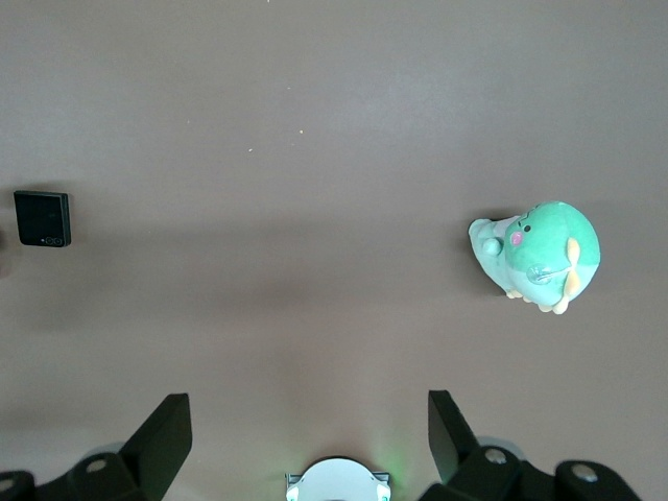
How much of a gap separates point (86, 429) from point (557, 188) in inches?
35.24

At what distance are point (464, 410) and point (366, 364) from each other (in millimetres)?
193

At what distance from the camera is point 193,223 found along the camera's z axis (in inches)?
24.61

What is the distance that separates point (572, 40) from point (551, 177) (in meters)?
0.188

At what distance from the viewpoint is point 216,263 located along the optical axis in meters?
0.640

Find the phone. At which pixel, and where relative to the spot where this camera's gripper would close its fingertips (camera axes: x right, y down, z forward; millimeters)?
[42,218], offset (-438, -111, 447)

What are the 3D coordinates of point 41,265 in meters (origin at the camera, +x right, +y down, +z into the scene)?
(-0.478, 0.022, 0.647)

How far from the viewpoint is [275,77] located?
571 millimetres

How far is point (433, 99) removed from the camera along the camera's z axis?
57.4cm

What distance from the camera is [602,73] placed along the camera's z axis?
1.839 ft

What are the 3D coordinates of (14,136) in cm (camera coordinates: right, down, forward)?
(-48.1, -17.3, 59.7)

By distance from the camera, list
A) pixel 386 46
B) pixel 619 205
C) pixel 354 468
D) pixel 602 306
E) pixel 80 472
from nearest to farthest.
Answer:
pixel 80 472
pixel 386 46
pixel 619 205
pixel 602 306
pixel 354 468

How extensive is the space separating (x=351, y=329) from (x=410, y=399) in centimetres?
16.6

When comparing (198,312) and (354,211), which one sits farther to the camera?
(198,312)

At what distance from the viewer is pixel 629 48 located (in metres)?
0.552

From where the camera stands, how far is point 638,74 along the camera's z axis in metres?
0.560

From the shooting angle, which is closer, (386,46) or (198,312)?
(386,46)

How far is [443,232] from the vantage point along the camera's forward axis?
24.42 inches
